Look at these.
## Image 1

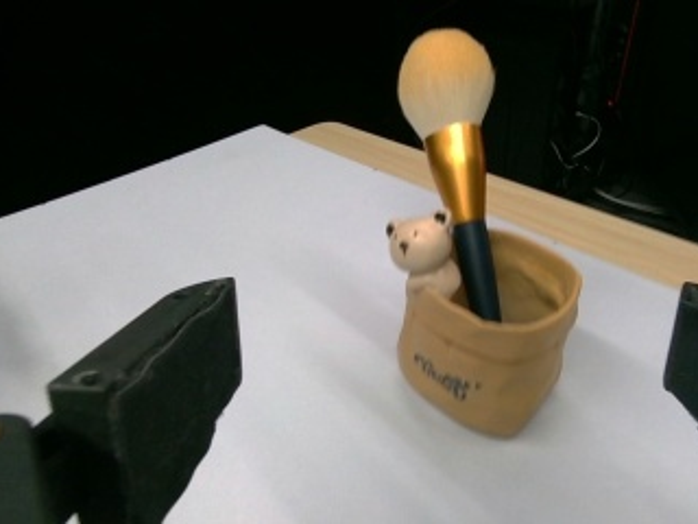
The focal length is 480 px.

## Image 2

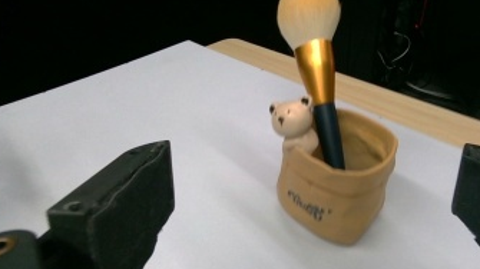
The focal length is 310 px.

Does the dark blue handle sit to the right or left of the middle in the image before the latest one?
Right
